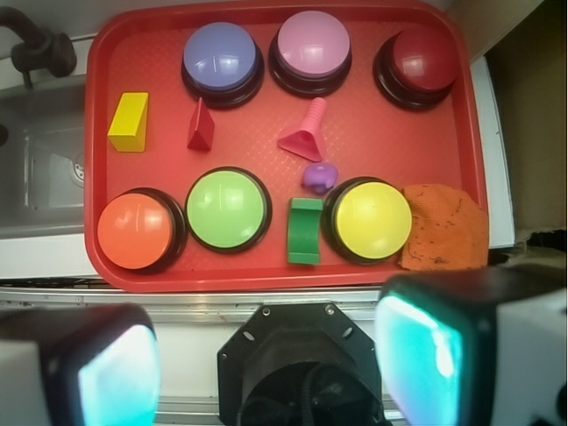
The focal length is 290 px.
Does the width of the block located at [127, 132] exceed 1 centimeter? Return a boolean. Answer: True
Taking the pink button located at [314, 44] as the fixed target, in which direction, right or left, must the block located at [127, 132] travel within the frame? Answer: Right.
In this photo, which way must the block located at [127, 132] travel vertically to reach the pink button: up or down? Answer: Up.
